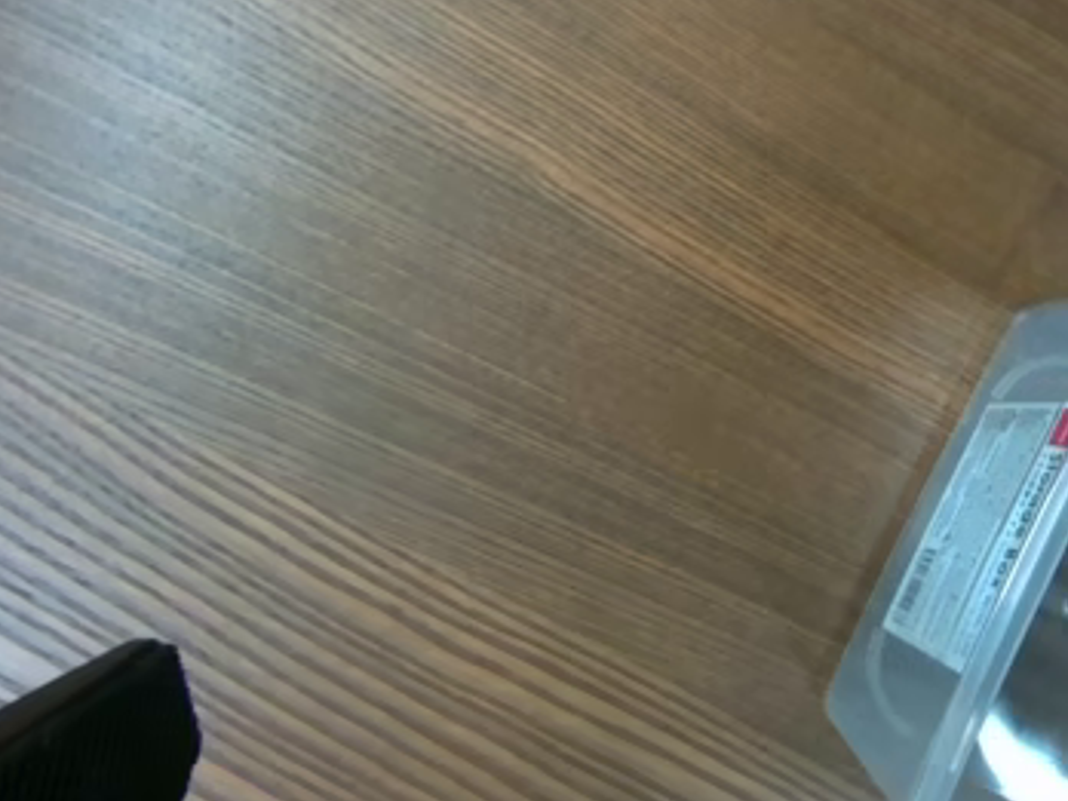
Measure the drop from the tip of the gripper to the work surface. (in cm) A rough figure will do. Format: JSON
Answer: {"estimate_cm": 23}
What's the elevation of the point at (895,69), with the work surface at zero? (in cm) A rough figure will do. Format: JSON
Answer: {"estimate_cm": 0}
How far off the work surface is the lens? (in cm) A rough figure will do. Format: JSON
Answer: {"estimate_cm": 32}
